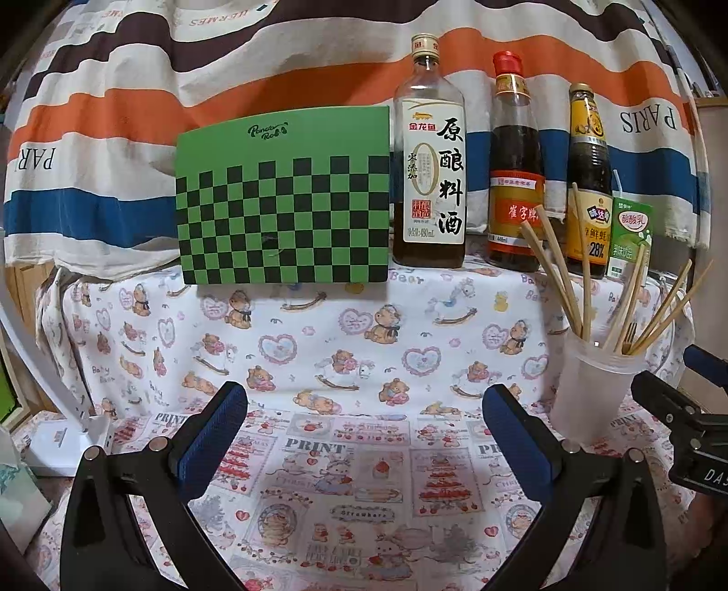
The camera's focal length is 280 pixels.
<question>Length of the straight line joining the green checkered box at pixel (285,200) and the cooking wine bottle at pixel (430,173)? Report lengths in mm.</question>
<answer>129 mm</answer>
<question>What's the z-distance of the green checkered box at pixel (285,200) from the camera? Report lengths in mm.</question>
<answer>184 mm</answer>
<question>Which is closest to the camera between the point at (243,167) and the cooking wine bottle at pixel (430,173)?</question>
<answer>the point at (243,167)</answer>
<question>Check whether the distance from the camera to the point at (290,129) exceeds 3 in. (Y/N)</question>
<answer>Y</answer>
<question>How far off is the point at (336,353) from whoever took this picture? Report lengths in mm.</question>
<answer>248 mm</answer>
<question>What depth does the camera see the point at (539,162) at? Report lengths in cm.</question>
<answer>21.7 cm</answer>
